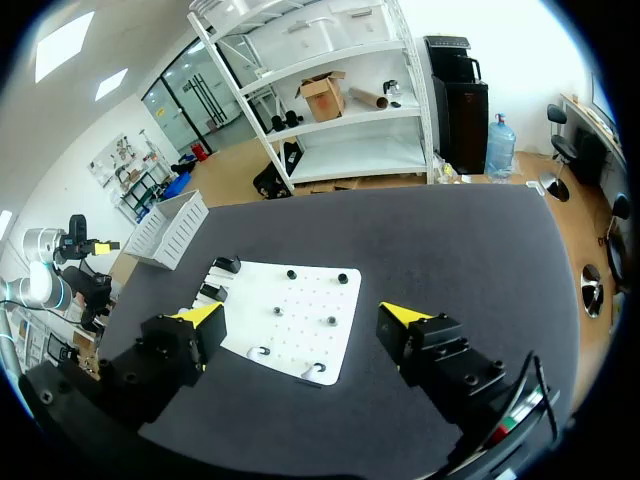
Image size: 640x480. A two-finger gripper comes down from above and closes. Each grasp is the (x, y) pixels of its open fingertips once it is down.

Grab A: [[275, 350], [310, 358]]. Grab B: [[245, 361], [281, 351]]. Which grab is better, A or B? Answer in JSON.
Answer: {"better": "B", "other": "misses"}

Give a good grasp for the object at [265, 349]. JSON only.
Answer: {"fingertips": [[256, 370], [268, 339]]}

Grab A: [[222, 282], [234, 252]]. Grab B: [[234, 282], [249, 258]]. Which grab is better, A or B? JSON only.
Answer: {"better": "A", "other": "slips"}

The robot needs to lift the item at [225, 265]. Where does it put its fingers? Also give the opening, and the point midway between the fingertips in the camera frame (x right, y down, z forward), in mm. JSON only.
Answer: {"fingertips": [[225, 276], [233, 257]], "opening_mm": 44, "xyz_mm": [-148, 63, 379]}

